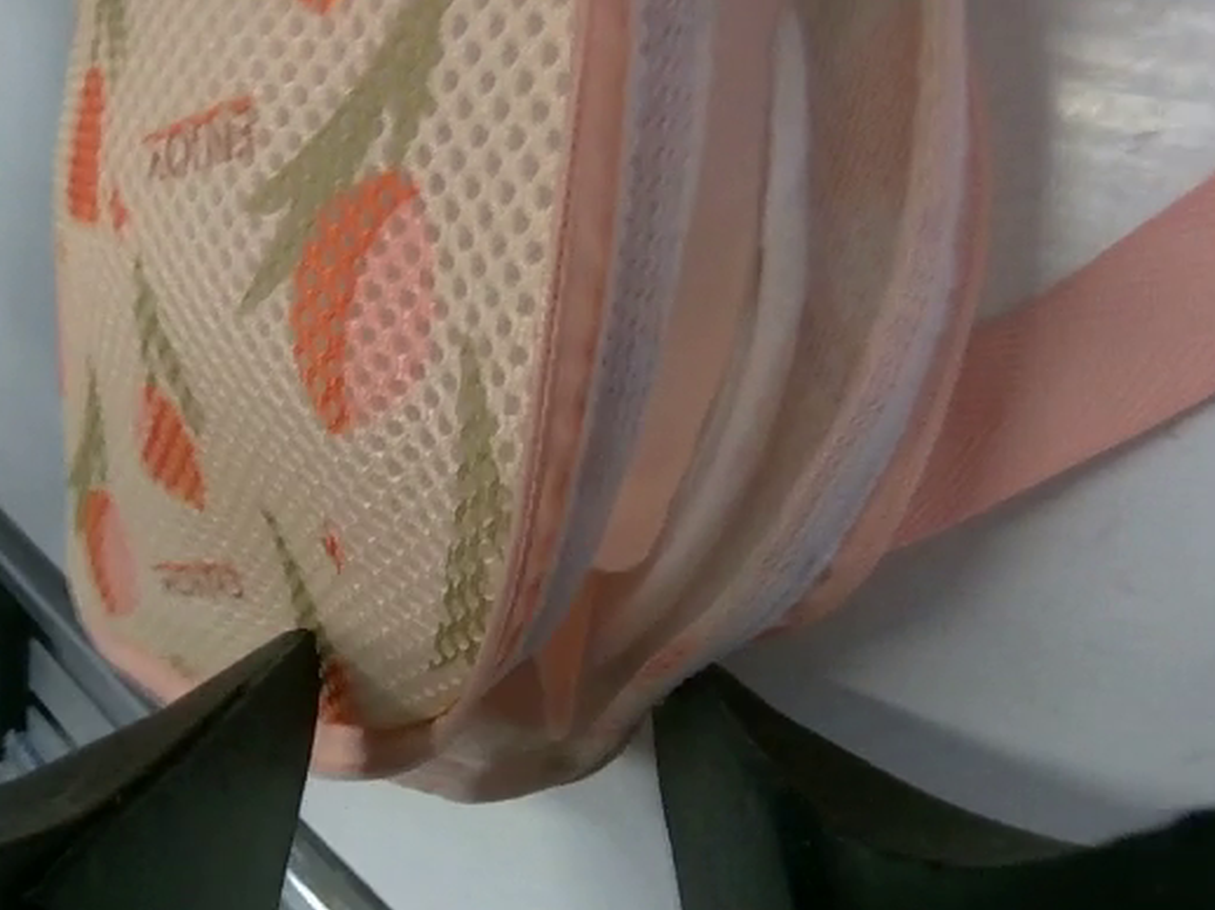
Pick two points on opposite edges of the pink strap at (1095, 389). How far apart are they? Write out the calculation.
Real span ≈ 2.0 cm
Edge pixels: (1036, 299), (1129, 440)
Span in the image = √((1129 - 1036)² + (440 - 299)²) = 169 px
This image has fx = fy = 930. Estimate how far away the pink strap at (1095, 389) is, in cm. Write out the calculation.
Distance from the camera = focal length · real span / span in the image = 930 · 2.0 / 169 = 11.0 cm
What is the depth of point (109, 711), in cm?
29.9
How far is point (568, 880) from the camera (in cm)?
17.8
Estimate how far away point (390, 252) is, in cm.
11.4
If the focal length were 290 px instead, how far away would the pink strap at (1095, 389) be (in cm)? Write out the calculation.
Distance from the camera = focal length · real span / span in the image = 290 · 2.0 / 169 = 3.4 cm
